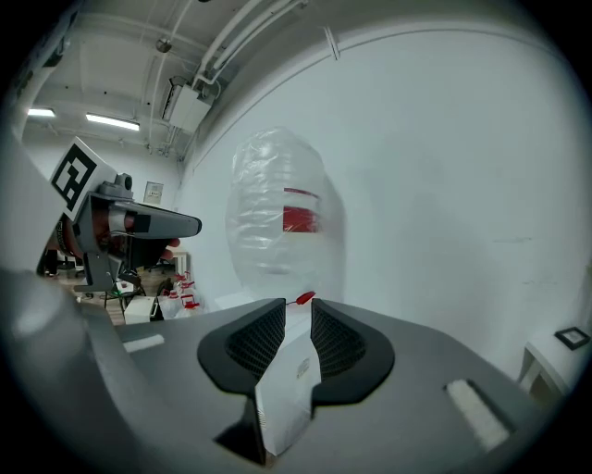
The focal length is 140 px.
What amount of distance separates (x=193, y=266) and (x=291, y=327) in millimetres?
1798

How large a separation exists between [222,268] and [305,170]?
931mm

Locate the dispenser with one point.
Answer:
(288, 380)

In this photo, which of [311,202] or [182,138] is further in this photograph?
[182,138]

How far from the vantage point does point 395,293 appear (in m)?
0.310

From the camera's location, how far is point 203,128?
2179 millimetres

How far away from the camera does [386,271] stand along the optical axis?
332 millimetres

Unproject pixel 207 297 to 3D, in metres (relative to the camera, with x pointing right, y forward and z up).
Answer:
(-0.878, 1.167, -0.641)

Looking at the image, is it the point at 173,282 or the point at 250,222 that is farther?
the point at 173,282

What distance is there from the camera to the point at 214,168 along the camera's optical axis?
4.054ft

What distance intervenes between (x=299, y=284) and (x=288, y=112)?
818 millimetres

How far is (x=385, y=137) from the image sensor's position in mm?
339

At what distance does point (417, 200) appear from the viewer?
0.957 ft

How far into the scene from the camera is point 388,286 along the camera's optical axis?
325 millimetres

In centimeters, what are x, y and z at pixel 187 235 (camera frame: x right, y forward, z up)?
(-13.5, 14.7, -0.4)

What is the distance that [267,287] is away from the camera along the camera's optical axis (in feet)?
0.999

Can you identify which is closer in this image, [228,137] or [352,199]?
[352,199]

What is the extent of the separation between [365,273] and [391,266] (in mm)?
75
